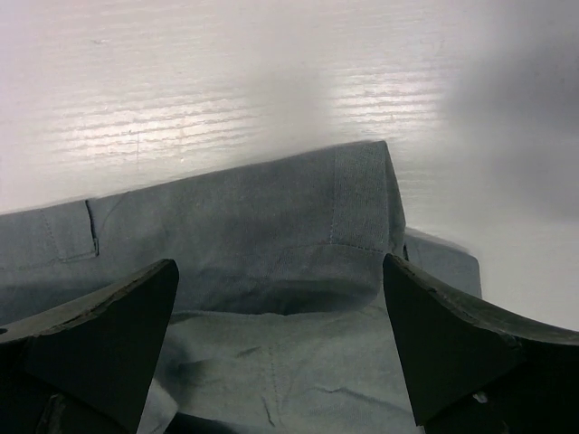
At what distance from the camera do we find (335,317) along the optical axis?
0.673 ft

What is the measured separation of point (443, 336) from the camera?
0.298 ft

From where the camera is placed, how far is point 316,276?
0.189 m

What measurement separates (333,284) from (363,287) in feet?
0.051

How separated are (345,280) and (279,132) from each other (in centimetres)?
8.5

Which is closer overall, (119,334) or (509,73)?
(119,334)

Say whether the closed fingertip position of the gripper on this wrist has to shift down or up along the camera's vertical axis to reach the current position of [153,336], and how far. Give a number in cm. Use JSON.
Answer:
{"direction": "down", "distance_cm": 2.2}

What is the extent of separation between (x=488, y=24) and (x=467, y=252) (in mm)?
119

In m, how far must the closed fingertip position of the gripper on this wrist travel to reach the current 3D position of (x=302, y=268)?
0.043

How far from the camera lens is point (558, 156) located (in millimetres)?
190

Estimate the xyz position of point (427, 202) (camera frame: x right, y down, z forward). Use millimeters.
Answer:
(75, -9, 197)

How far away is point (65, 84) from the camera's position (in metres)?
0.184

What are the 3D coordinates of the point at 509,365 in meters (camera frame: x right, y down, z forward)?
(0.039, 0.026, 0.063)

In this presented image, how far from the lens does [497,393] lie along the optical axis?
0.067m

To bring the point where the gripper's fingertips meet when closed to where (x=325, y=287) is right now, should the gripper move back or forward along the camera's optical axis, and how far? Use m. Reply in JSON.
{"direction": "forward", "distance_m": 0.041}

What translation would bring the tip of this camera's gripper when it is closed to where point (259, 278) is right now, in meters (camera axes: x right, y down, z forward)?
(-0.013, 0.014, 0.051)

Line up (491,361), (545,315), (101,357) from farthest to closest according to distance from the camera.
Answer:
(545,315) > (101,357) > (491,361)

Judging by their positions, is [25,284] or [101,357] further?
[25,284]

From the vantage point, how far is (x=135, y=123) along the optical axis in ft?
0.619

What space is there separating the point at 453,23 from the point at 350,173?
88mm

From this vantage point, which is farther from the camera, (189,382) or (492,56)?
(189,382)

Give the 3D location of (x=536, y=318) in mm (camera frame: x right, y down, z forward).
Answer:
(148, 60, 214)

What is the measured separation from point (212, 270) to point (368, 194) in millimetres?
96

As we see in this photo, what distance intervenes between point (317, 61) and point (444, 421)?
0.161m

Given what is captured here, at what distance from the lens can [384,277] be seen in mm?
150

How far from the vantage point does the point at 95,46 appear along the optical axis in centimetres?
17.9

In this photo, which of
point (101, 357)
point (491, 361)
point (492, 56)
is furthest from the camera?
point (492, 56)
